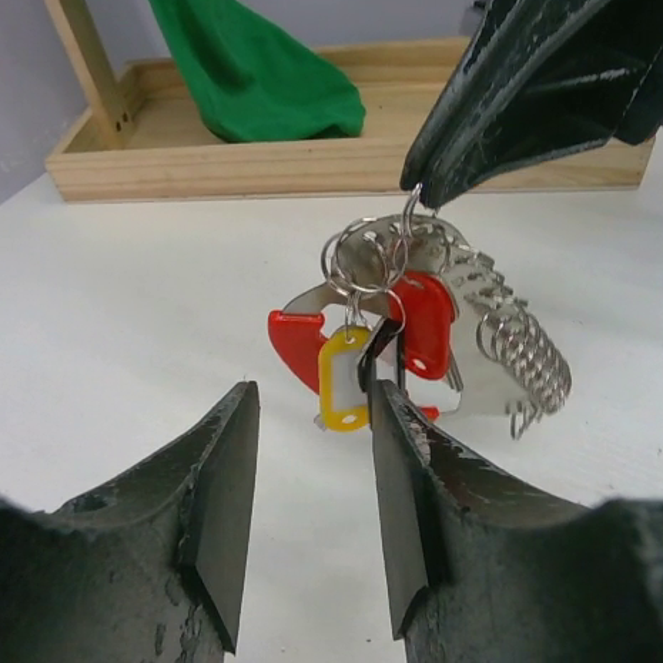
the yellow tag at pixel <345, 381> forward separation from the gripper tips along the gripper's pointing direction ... 0.02 m
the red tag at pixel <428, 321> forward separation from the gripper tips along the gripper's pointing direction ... 0.03 m
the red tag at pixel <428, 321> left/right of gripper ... Right
